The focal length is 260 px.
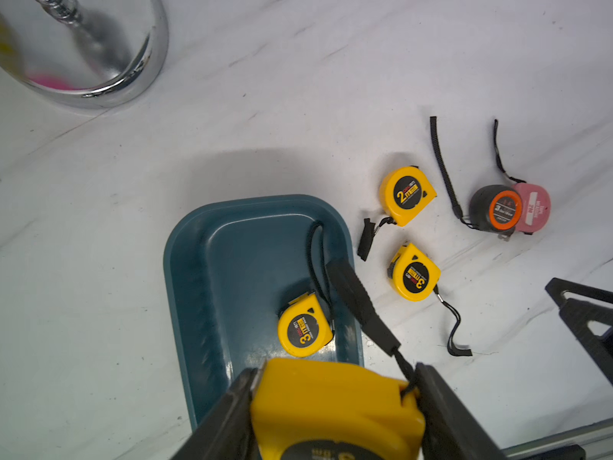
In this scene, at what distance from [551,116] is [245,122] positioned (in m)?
0.395

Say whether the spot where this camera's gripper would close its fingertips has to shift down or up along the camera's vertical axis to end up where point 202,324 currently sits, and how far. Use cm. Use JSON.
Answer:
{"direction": "down", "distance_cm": 4.1}

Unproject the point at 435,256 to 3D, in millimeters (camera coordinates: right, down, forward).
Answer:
(167, 32, 319)

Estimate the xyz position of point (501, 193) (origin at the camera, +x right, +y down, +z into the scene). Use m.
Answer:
(0.227, -0.040, 0.282)

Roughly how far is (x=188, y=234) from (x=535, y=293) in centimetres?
45.4

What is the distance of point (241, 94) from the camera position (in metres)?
0.278

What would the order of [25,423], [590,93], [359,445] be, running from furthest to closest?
[590,93], [25,423], [359,445]

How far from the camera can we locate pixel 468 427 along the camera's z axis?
0.062 m

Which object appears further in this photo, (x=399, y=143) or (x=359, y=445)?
(x=399, y=143)

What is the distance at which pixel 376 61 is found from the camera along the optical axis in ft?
0.945

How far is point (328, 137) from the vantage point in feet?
0.954

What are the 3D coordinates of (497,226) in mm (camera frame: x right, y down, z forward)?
(226, -4, 287)

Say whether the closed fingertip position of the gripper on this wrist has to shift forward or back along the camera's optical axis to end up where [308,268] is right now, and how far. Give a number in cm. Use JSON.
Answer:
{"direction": "forward", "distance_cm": 20.4}

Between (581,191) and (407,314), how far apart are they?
302mm

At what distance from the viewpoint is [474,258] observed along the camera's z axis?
1.069 feet

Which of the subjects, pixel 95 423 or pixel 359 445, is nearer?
pixel 359 445

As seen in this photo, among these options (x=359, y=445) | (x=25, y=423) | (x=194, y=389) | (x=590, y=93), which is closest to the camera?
(x=359, y=445)

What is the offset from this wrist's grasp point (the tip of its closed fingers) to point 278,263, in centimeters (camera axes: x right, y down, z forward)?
(-3.8, -1.5, 20.2)

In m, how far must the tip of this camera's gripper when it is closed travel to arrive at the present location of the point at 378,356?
0.264

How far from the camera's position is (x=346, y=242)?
0.771 feet

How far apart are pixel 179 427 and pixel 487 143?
489mm

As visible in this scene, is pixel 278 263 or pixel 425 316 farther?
pixel 425 316

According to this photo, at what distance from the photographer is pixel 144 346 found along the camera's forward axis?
0.293 metres

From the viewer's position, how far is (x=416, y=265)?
289 mm

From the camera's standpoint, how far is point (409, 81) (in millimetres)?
294

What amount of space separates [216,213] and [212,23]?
18.1 cm

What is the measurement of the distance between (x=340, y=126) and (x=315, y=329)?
213 millimetres
